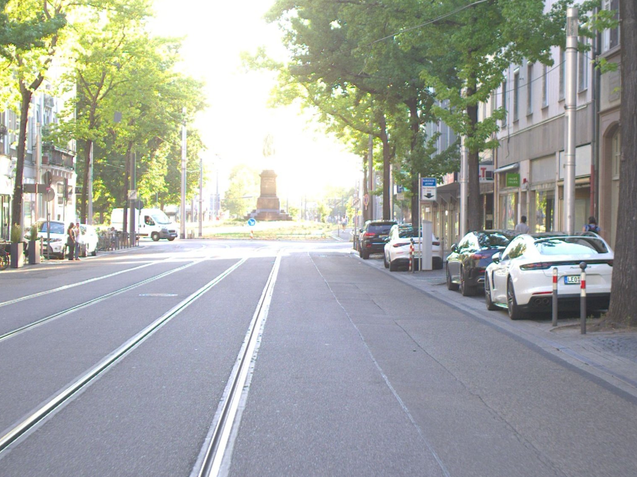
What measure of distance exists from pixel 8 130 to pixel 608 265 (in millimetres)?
47655

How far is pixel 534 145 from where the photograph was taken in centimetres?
5566

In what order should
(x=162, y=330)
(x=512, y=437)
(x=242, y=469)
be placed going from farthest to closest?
1. (x=162, y=330)
2. (x=512, y=437)
3. (x=242, y=469)

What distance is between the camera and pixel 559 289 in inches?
888

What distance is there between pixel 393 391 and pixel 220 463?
3814mm

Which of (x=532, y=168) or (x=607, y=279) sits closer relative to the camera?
(x=607, y=279)

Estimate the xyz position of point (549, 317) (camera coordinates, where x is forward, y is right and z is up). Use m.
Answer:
(23.72, 3.78, -1.29)

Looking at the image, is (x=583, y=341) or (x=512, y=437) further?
(x=583, y=341)

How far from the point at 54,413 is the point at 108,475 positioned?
2.89 meters

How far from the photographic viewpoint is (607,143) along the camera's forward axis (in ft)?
138

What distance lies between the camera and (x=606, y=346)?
18134 millimetres

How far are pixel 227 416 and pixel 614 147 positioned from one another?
3183 centimetres

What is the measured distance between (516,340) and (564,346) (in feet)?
2.84

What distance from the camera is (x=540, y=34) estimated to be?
36941mm

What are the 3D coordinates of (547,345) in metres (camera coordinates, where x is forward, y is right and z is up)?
(18.60, 2.94, -1.37)

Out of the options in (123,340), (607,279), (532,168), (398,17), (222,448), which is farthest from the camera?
(532,168)

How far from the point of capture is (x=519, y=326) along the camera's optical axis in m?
21.9

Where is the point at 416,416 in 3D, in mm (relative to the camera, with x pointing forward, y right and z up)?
(11175, 753, -1365)

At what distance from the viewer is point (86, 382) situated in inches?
524

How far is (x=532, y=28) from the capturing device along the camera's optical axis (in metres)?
33.9

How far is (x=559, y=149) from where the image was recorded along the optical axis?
50.1 metres

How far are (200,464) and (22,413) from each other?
262 cm

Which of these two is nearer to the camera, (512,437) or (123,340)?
(512,437)
